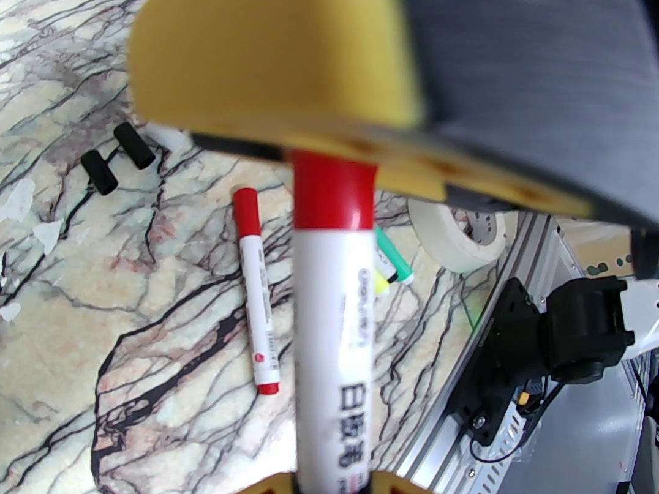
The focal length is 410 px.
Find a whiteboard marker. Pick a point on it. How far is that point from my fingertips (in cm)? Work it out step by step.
Where the fingertips would meet: at (310, 475), depth ≈ 9.2 cm
Whiteboard marker: at (335, 352), depth ≈ 7.1 cm
Forward = object depth - fingertip depth = 7.1 - 9.2 = -2.1 cm
Right of the fingertips ≈ 0.6 cm
Down from the fingertips ≈ -3.4 cm
Distance = √(forward² + right² + down²) = √((-2.1)² + 0.6² + (-3.4)²) = 4.0 cm
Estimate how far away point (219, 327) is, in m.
0.259
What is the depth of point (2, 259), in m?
0.189
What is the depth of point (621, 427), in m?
0.567
